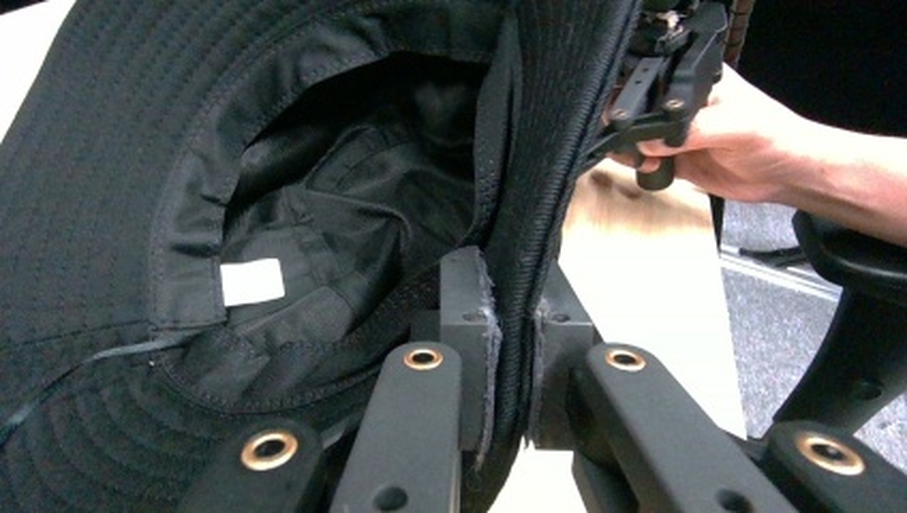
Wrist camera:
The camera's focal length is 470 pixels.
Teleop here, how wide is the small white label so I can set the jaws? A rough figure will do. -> 3 cm
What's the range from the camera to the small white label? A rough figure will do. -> 24 cm
